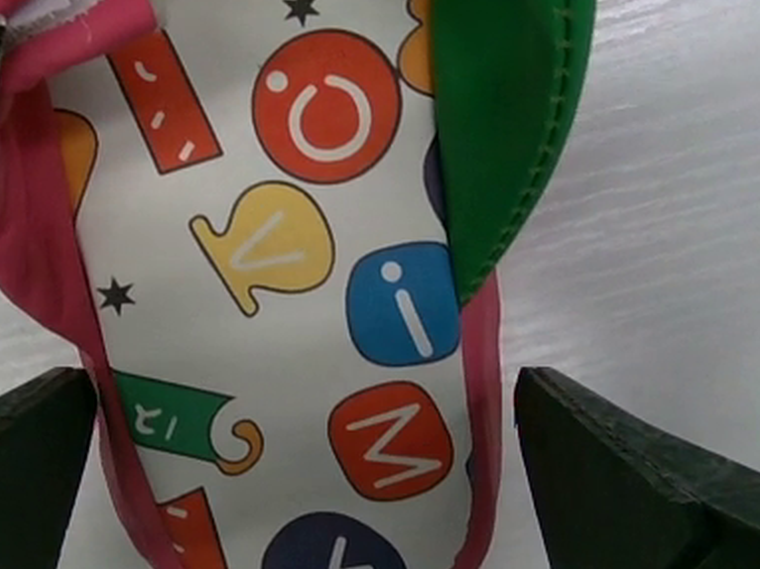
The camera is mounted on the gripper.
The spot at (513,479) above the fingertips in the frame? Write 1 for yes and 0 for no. 0
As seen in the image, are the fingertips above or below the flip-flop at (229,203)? below
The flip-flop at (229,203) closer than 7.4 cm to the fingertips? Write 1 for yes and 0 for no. 1
